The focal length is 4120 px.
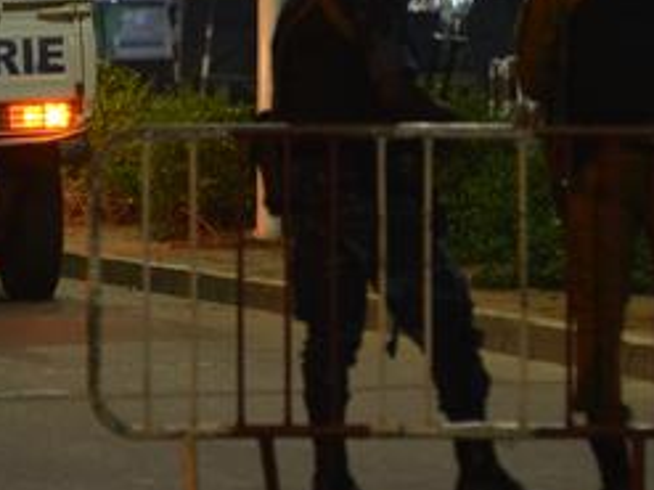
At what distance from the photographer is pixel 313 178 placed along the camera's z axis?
11280 millimetres

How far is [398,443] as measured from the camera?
43.9 ft

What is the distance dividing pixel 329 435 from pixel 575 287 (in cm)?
78

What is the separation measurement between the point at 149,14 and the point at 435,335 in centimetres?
4332

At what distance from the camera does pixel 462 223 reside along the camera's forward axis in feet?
64.3

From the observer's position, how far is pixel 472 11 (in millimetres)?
53060

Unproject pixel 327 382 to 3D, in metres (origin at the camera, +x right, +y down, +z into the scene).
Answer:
(0.00, 0.37, 11.22)

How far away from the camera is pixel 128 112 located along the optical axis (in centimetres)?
2506

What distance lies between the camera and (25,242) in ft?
63.2

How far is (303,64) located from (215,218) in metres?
11.1

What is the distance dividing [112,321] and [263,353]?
2368mm

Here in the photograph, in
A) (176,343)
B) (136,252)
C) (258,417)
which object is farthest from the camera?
(136,252)

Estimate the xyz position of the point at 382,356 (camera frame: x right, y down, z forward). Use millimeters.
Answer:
(157, 313, 11631)

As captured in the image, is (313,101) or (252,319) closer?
(313,101)

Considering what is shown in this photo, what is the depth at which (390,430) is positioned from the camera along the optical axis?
36.0 feet

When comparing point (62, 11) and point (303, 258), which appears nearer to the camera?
point (303, 258)

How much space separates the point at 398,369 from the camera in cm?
1566

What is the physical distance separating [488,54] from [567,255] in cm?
4123

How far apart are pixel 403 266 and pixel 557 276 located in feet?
23.3

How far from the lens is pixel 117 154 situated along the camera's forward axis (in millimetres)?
24312

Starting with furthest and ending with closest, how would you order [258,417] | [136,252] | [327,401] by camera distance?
[136,252], [258,417], [327,401]

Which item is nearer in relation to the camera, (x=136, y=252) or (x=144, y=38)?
(x=136, y=252)

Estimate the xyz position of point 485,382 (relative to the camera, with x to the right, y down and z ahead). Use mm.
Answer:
(434, 376, 11283)
